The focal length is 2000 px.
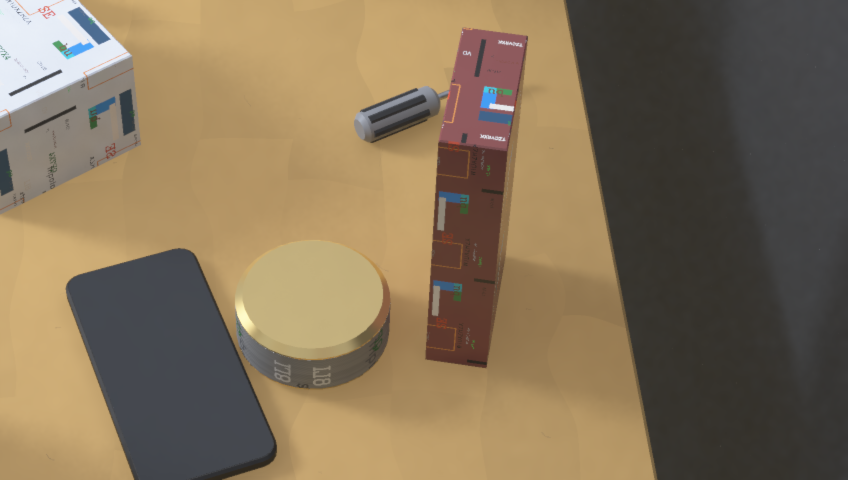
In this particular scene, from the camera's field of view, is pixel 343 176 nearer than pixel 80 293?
No

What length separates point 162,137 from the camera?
121.4 centimetres

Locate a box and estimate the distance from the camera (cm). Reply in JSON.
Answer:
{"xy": [474, 195], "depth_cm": 100.2}

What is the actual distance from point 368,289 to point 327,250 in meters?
0.04

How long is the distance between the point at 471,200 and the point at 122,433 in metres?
0.23

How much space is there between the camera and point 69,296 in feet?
3.67

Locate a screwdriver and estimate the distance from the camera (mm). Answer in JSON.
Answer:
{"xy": [398, 113], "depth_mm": 1210}

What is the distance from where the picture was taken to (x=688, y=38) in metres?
1.45

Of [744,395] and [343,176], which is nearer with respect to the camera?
[343,176]

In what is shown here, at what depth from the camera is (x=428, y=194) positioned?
1.19m

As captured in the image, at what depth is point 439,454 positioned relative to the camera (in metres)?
1.06

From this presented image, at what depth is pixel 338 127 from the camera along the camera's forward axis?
1225 mm

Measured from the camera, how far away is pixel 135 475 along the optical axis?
3.414 ft

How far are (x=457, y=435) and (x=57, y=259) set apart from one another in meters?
0.26

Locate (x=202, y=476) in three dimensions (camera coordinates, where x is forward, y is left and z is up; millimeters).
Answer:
(1041, 115, -123)

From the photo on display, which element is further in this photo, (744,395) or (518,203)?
(744,395)

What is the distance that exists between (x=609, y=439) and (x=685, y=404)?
1.438ft

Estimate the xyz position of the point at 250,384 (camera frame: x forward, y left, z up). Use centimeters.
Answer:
(108.3, 9.4, -7.8)

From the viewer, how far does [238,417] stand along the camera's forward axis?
3.499ft
